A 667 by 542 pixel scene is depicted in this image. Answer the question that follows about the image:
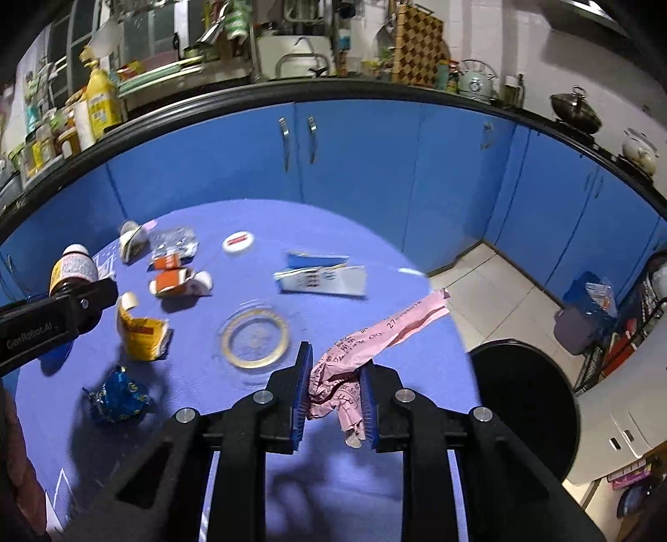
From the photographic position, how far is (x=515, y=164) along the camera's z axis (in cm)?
91.1

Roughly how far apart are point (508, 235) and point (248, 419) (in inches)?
57.65

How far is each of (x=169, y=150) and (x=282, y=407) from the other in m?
0.465

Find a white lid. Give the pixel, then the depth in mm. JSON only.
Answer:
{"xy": [238, 242], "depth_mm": 291}

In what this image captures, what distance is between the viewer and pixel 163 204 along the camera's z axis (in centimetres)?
39.0

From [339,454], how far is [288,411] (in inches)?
4.02

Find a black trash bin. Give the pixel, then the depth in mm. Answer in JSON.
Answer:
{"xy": [525, 404], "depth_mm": 281}

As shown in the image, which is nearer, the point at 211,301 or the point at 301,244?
the point at 211,301

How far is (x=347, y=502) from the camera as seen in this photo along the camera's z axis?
4.56 inches

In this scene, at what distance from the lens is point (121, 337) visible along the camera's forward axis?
0.583ft

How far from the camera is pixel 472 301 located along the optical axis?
1.010 metres

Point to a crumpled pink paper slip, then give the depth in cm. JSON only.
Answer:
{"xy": [375, 333], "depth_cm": 10.1}

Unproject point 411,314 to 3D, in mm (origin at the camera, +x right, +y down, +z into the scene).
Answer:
(33, 13, 105)

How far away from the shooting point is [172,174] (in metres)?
0.366

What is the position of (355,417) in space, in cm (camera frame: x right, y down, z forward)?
(1.0, 5.9, 10.2)

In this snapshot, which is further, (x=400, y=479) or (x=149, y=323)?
(x=149, y=323)

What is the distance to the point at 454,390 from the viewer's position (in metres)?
0.169

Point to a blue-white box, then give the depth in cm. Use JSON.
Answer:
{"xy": [321, 277], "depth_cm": 23.3}

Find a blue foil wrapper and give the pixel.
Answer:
(119, 397)

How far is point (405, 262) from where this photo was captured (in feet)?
0.903

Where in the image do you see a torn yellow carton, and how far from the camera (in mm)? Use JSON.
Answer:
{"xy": [139, 329], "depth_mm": 177}

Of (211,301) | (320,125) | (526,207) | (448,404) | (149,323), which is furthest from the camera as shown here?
(526,207)
